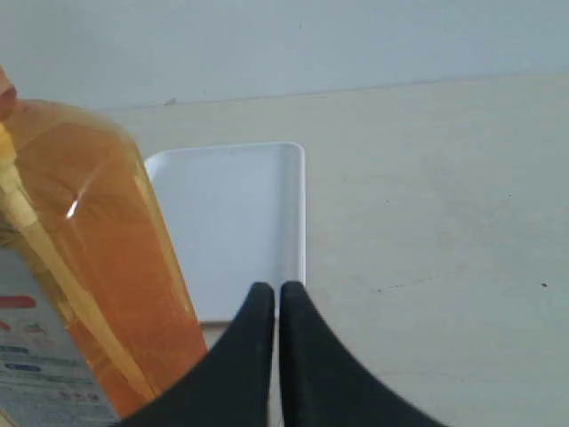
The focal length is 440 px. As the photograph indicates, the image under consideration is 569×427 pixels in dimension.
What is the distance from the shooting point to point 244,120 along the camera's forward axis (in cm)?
60.8

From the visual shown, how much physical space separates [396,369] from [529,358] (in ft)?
0.27

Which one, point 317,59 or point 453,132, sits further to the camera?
point 317,59

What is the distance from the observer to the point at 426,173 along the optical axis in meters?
0.45

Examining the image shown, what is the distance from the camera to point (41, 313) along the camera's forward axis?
15.5cm

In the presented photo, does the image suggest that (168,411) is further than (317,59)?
No

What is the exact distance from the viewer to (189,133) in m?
0.59

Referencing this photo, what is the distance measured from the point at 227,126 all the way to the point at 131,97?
0.618ft

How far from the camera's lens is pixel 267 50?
24.40 inches

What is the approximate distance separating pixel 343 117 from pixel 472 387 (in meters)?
0.38

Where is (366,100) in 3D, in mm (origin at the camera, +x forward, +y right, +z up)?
(612, 117, 133)

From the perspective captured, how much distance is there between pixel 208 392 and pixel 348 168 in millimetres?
424

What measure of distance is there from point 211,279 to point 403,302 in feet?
0.51

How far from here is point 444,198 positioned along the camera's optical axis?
0.42m

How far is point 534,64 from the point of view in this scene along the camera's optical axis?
606mm

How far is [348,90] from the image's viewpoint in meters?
0.64

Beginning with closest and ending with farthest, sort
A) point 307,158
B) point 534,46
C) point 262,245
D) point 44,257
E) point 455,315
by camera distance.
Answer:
point 44,257
point 455,315
point 262,245
point 307,158
point 534,46

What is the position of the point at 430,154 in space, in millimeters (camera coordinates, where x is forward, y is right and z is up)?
(482, 162, 45)

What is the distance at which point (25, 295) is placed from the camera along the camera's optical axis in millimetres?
150

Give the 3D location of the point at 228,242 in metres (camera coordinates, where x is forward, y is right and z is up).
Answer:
(0.405, -0.051, -0.044)

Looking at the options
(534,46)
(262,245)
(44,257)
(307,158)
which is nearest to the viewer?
(44,257)

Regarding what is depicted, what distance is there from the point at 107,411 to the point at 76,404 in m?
0.01

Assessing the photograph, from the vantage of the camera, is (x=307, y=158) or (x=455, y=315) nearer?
(x=455, y=315)
